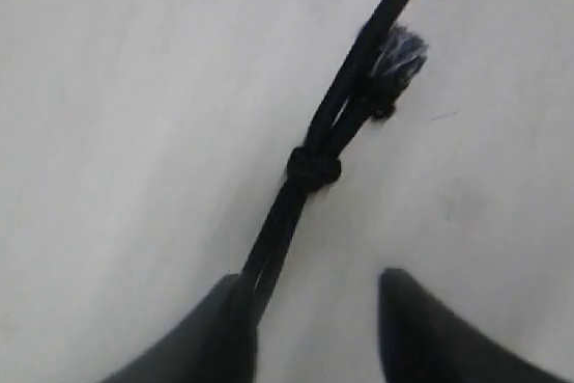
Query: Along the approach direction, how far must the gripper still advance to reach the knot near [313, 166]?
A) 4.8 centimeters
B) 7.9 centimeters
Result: B) 7.9 centimeters
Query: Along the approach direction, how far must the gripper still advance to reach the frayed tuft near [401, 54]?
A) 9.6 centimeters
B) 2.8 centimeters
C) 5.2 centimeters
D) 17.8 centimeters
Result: A) 9.6 centimeters
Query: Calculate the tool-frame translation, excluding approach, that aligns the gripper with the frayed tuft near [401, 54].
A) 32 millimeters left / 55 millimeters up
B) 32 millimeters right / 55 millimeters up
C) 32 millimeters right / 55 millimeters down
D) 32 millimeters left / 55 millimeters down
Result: B) 32 millimeters right / 55 millimeters up
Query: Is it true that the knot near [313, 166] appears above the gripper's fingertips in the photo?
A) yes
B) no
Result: A) yes
